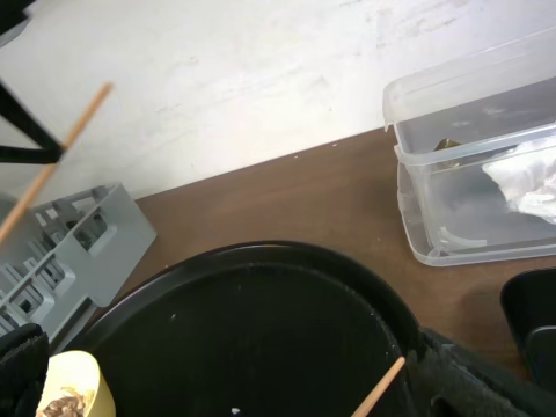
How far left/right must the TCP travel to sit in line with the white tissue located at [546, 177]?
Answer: 222 millimetres to the right
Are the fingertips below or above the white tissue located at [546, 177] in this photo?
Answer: below
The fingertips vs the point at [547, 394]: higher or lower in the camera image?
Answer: higher
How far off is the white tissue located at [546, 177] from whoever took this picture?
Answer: 259 millimetres
